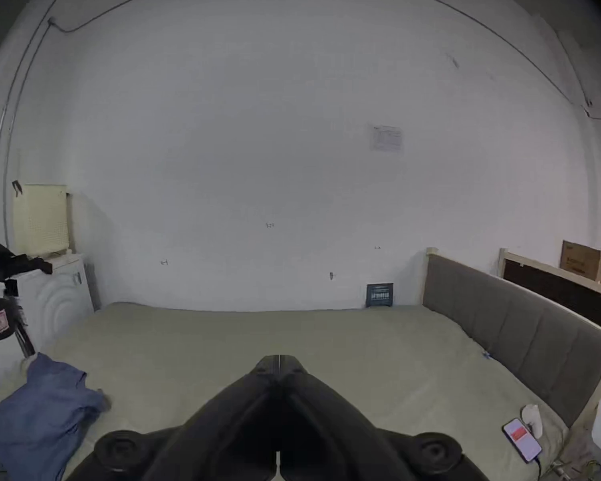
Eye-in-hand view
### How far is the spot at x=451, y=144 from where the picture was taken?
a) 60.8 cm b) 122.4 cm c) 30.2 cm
b) 122.4 cm

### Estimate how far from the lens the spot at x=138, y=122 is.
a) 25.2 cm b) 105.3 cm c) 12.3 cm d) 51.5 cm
b) 105.3 cm

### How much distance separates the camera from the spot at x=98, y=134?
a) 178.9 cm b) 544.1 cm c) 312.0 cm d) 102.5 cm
d) 102.5 cm

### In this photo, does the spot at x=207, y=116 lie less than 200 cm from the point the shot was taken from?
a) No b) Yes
b) Yes

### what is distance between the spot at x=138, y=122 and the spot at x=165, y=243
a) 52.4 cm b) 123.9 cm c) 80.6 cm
c) 80.6 cm

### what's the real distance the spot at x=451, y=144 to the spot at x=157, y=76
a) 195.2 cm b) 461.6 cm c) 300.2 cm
a) 195.2 cm

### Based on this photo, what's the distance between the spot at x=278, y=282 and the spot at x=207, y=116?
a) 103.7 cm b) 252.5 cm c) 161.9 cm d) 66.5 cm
a) 103.7 cm

